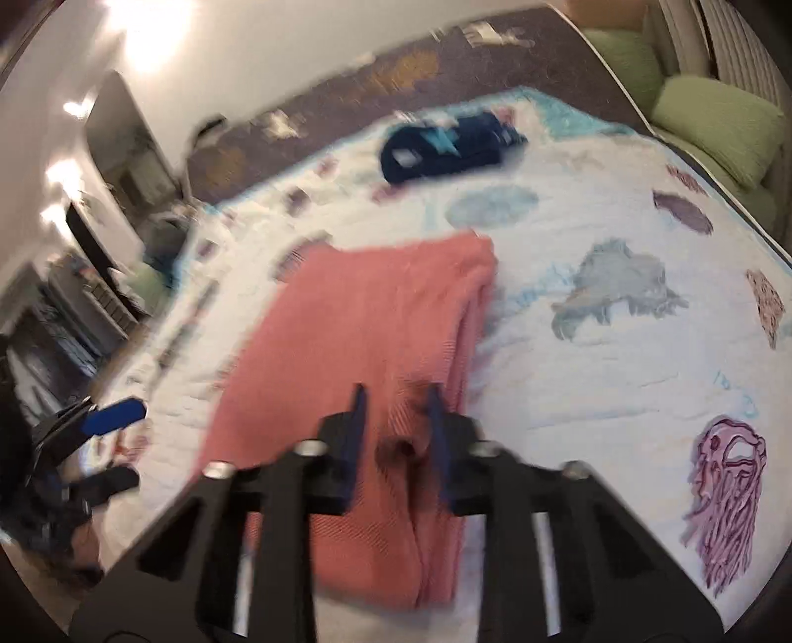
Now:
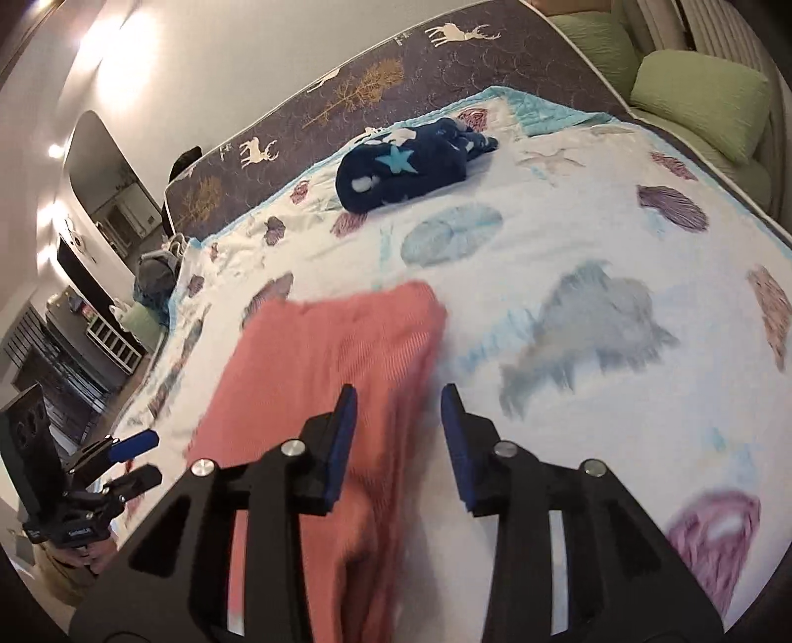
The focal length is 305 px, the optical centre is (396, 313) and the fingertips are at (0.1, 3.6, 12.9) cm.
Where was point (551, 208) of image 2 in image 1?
[579, 197]
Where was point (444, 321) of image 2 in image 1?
[496, 267]
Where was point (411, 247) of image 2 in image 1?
[456, 214]
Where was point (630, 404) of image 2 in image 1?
[655, 341]
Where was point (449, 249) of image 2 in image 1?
[492, 218]
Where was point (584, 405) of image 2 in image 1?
[620, 336]
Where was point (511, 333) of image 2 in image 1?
[557, 280]
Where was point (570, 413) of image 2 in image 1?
[610, 341]
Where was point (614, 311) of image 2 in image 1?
[637, 276]
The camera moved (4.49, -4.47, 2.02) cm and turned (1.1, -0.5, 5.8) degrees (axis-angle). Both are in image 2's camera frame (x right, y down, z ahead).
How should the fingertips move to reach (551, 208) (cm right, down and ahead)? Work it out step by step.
Same point in image 1: (579, 197)
Lens distortion: too large to triangulate
Depth by eye ~ 27.4 cm
Right of the camera ~ 16.1 cm
Down from the camera ~ -10.9 cm
From the fingertips = (right, down, depth) - fingertips = (16.1, -10.9, 27.4) - (0.1, 3.6, 12.9) = (16.0, -14.5, 14.5) cm
Between the fingers? no
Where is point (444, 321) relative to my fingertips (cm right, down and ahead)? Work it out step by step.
Same point in image 1: (496, 267)
Lens distortion: small
With the camera's turn undone = (496, 267) rotated by (-1.1, 0.5, -5.8) degrees = (494, 263)
Parallax in y = 263 - 321 = -58 px
Pixels from centre = 263 - 313 = -50 px
Depth = (focal length * move down - pixels from centre * move ahead) / parallax = (305 * (-4.47) - (-50) * 2.02) / (-58) = (-1363.35 - (-101)) / (-58) = -1262.35 / (-58) = 21.8 cm
Right of the camera = (x - centre x) * depth / focal length = (444 - 396) * 21.8 / 305 = 3.4 cm
Down from the camera = (y - centre y) * depth / focal length = (321 - 313) * 21.8 / 305 = 0.6 cm
From the fingertips = (right, down, depth) - fingertips = (3.4, 0.6, 21.8) - (0.1, 3.6, 12.9) = (3.3, -3.0, 8.9) cm
Between the fingers? no
